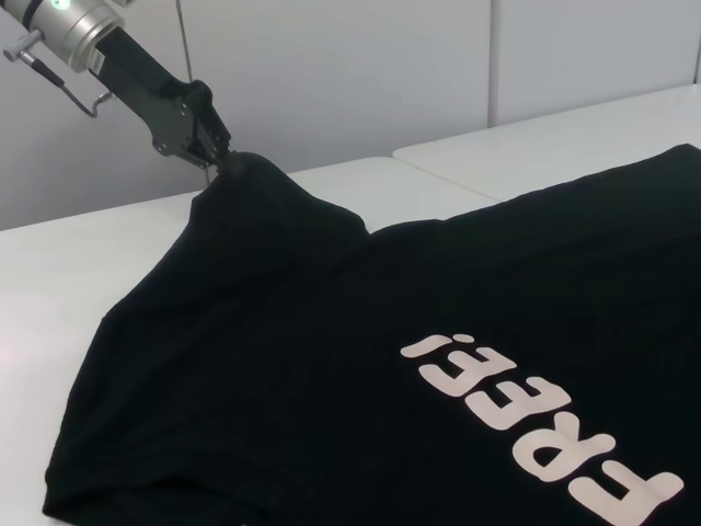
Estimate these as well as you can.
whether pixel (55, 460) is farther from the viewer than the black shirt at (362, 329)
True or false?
false
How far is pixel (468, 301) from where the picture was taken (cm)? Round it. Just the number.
48
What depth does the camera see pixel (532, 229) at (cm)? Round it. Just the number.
59
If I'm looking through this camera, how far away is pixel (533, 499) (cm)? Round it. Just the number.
30
